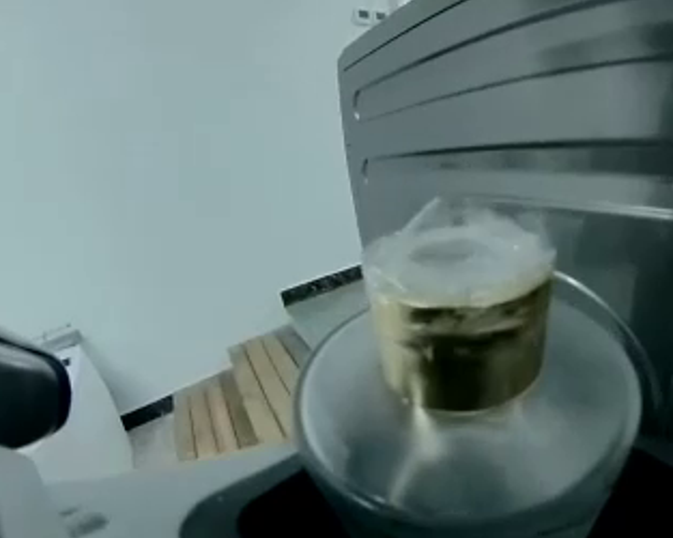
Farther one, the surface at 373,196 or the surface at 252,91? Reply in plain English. The surface at 252,91 lies farther out.
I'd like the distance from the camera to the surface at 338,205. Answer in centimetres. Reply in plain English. Looks like 187 cm.
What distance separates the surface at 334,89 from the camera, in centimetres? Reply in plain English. Close to 170 cm.
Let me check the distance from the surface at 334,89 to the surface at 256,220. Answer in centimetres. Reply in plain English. I'd say 80 cm.
